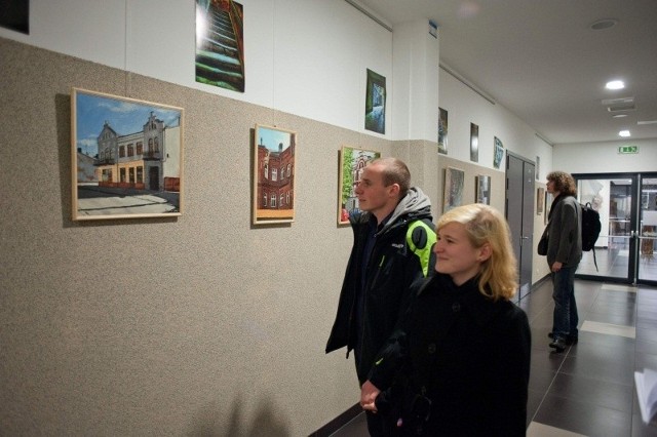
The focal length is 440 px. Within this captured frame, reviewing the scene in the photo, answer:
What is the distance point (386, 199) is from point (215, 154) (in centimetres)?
80

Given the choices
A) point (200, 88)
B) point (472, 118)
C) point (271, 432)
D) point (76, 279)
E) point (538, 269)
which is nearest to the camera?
point (76, 279)

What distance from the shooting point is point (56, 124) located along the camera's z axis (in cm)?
145

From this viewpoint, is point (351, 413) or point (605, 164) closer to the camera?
point (351, 413)

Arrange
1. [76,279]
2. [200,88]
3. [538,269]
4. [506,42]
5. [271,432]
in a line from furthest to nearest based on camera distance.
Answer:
[538,269]
[506,42]
[271,432]
[200,88]
[76,279]

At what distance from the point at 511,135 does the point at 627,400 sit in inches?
168

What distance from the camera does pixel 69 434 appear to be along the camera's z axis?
1516 mm

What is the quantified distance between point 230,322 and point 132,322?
1.68 ft

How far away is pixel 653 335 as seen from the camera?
17.0 feet

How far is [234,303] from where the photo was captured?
2.12 m

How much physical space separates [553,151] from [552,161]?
0.86ft

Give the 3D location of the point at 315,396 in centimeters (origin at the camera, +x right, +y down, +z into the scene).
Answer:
(-8, 110, 270)

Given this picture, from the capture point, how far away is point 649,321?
5859 mm

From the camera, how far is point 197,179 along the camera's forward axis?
6.31 ft

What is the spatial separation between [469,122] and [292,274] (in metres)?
3.49

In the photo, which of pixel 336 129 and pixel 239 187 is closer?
pixel 239 187

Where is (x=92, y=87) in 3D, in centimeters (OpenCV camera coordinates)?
(-82, -46, 153)

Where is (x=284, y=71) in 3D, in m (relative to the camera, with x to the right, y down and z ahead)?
(-0.24, -0.80, 2.38)

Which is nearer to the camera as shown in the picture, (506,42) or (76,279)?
(76,279)

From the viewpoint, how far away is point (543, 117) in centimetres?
712

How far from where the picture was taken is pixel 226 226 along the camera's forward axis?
6.79ft

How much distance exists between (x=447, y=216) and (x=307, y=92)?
4.63 feet

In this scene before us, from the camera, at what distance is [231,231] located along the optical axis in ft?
6.88
